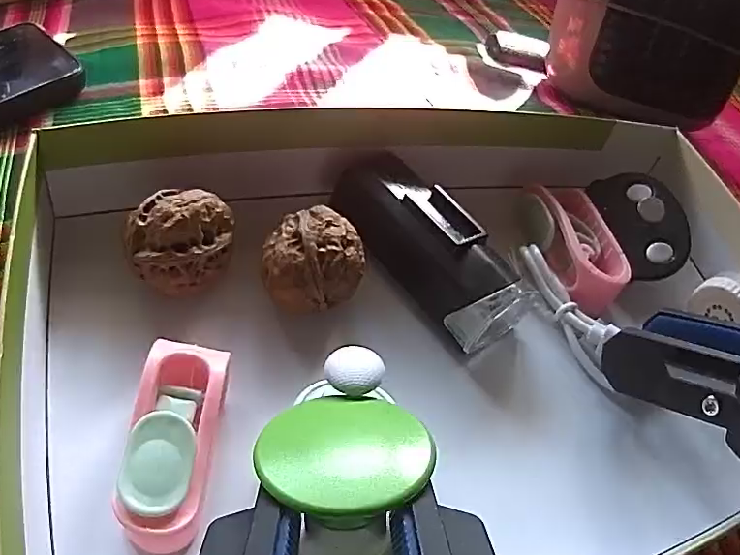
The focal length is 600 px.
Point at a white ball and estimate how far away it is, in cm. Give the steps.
Position in the image: (354, 372)
Edge pixels: (326, 361), (382, 380)
Span in pixels = √((382 − 326)² + (380 − 361)²) = 59 px
Physical span ≈ 1.2 cm
Depth = focal length × physical span ÷ span in pixels = 600 × 1.2 ÷ 59 = 12.2 cm
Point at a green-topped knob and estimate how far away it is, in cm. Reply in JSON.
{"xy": [344, 454], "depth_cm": 10.2}
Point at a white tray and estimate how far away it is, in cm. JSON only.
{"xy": [35, 333], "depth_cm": 13.2}
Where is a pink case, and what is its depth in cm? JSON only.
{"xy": [172, 449], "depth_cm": 11.2}
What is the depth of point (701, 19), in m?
0.23
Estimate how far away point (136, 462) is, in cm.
10.8
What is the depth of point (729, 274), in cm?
17.8
